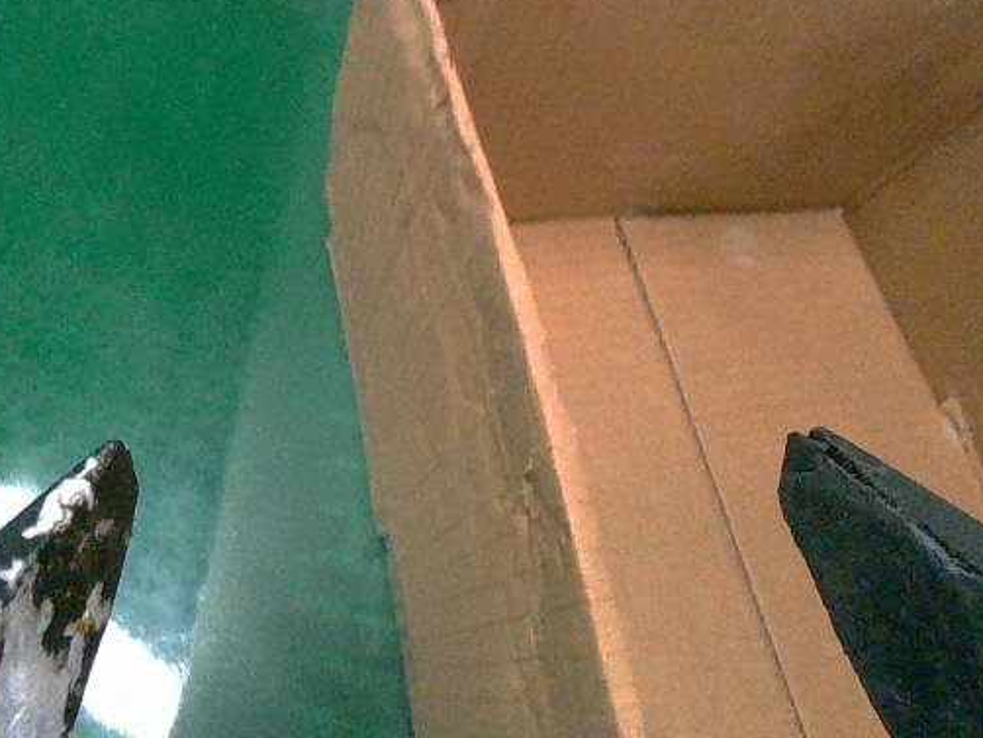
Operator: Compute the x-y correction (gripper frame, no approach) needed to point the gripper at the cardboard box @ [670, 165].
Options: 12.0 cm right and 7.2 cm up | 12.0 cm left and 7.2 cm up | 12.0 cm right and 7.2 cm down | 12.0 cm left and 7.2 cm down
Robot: 12.0 cm right and 7.2 cm down
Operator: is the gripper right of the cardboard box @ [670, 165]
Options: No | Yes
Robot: No
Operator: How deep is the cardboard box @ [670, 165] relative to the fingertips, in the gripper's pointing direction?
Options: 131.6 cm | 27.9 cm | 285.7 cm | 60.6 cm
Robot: 27.9 cm
